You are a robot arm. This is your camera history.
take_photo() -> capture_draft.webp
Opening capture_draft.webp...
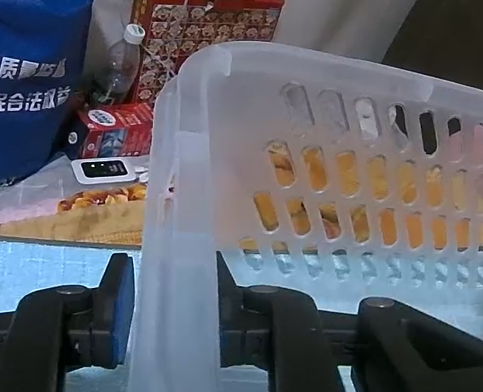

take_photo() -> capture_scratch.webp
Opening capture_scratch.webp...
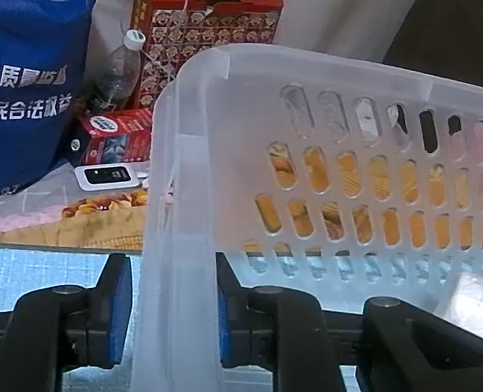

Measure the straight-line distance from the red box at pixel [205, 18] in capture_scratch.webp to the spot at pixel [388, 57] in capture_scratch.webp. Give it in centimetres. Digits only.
53.3

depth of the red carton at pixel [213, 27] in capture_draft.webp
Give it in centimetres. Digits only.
84.1

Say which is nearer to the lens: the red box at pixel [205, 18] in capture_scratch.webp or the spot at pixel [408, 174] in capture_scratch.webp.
spot at pixel [408, 174] in capture_scratch.webp

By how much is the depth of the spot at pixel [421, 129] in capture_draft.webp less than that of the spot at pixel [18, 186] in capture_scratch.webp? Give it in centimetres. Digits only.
47.3

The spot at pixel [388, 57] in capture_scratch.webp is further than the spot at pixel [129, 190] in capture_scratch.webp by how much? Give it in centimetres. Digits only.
40.5

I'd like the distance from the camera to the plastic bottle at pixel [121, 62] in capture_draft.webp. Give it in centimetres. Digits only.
80.8

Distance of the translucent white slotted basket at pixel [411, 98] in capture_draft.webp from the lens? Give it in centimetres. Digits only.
21.1

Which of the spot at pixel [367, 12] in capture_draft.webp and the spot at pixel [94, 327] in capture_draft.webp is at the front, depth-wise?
spot at pixel [94, 327] in capture_draft.webp

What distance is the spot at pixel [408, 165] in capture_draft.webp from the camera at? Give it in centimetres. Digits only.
22.9

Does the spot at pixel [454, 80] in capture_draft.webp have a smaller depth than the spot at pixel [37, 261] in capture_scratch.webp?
no

